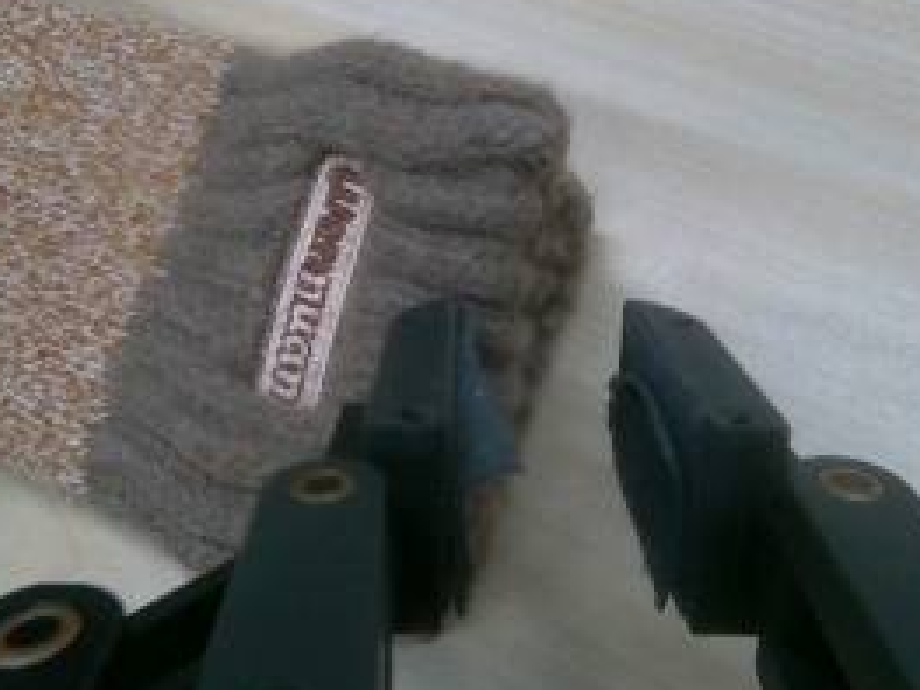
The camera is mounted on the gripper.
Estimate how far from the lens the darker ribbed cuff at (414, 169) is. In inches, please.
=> 4.6 inches or so.
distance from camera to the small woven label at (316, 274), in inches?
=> 4.6 inches, roughly.
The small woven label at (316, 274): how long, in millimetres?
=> Approximately 41 millimetres.
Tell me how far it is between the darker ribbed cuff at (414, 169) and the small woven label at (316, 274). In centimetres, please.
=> Around 2.2 centimetres, point to point.
